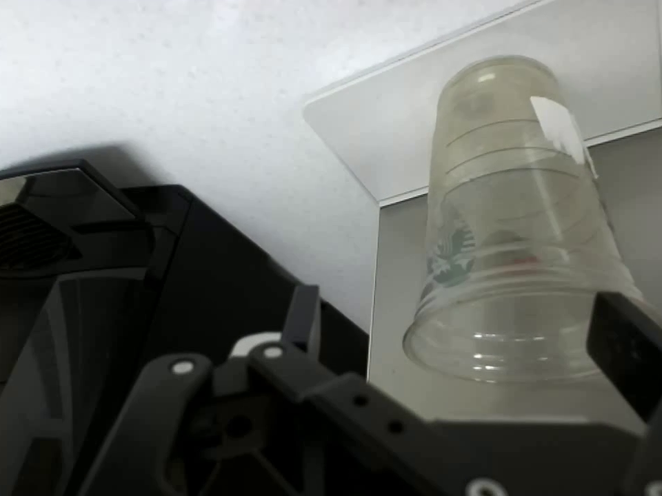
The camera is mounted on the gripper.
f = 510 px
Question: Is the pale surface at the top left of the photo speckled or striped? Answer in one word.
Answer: Speckled

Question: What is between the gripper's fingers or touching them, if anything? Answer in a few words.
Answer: A clear plastic cup

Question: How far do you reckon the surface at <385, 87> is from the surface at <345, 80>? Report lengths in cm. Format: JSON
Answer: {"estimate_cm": 3.4}

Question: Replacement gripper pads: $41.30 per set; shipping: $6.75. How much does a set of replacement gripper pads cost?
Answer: A set of replacement gripper pads costs $41.30.

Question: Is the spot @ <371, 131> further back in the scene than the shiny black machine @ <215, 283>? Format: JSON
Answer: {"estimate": false}

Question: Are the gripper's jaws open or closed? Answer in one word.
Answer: Open

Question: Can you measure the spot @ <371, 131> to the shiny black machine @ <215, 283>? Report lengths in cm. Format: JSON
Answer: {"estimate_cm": 18.1}

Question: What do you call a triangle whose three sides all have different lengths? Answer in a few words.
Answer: A scalene triangle

